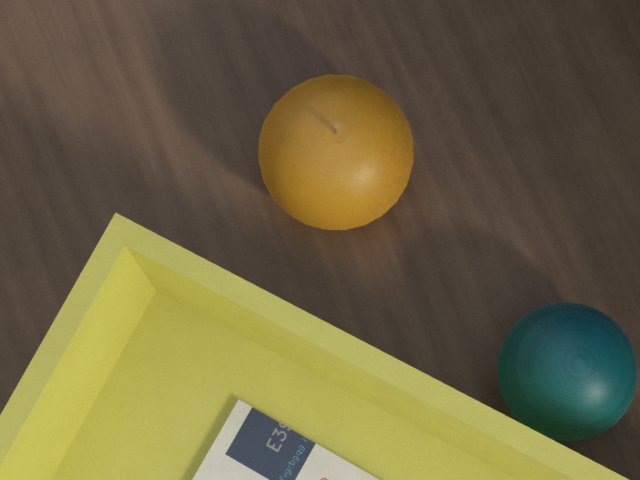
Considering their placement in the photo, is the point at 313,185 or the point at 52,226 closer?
the point at 313,185

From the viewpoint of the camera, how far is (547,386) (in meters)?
0.649

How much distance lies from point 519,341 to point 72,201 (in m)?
0.242

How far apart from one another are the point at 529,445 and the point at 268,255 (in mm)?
195

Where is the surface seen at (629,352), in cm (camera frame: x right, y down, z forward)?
(14.5, 5.3, 66.1)

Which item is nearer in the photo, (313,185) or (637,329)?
(313,185)

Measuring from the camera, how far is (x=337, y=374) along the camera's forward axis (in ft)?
2.163

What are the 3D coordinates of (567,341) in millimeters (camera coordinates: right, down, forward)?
(114, 47, 650)

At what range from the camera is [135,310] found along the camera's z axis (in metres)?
0.693

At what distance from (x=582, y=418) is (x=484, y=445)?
5.4 centimetres

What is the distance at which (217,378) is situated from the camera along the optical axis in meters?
0.708

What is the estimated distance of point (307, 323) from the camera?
0.596 m

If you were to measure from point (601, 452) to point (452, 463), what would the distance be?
0.075 m

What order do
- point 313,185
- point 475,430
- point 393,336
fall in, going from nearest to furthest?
point 475,430, point 313,185, point 393,336

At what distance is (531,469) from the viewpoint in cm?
62.5

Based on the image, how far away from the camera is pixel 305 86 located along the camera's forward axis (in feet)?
2.238

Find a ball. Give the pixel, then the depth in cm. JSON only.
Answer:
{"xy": [567, 371], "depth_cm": 64.6}

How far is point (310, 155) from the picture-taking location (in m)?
0.664
